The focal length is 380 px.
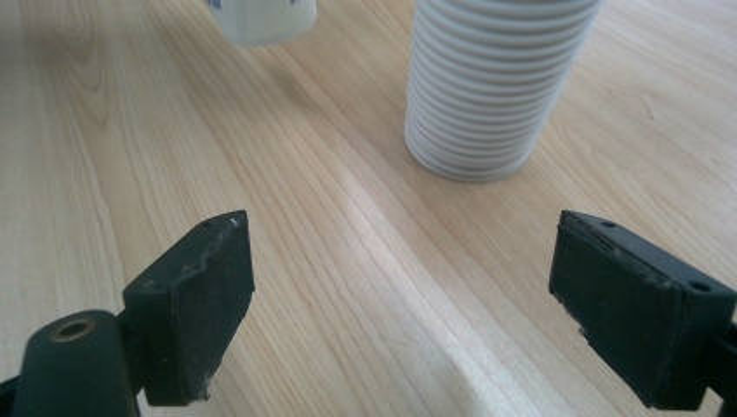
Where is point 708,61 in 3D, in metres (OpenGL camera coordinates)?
(0.230, 0.099, -0.254)

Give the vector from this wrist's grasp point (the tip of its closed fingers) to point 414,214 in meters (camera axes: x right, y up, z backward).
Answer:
(0.015, 0.003, -0.078)

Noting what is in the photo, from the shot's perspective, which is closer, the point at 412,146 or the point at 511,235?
the point at 511,235

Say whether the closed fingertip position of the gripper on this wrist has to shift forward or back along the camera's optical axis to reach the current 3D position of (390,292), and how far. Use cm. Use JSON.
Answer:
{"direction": "forward", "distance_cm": 5.5}

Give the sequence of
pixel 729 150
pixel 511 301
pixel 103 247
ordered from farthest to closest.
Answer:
pixel 729 150 → pixel 103 247 → pixel 511 301

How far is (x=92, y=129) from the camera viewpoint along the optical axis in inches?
9.17

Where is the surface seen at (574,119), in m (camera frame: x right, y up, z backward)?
(0.124, 0.054, -0.226)

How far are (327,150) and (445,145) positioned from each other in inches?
2.71

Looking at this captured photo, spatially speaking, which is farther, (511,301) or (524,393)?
(511,301)

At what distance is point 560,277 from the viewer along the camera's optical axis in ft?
0.303

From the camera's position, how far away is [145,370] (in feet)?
0.212

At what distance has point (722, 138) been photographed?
215 mm

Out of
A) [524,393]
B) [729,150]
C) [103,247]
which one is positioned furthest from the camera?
[729,150]

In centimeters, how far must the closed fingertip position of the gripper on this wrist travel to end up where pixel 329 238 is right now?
7.7

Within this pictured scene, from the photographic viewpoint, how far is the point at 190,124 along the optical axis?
233 mm

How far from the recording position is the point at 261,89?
0.250 m

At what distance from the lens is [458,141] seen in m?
0.179

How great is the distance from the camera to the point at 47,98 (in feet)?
0.828

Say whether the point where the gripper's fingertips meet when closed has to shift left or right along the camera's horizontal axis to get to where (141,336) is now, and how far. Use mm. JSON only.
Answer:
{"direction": "left", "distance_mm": 47}

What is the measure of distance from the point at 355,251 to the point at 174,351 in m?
0.119

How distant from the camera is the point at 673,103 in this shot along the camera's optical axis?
232 mm

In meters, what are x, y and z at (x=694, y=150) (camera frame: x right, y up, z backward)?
(0.183, 0.032, -0.210)

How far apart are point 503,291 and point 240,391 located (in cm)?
11.6

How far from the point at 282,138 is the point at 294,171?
0.028m

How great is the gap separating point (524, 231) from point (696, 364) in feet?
0.397

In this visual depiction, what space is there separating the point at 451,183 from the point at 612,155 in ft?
0.309

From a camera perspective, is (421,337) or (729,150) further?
(729,150)
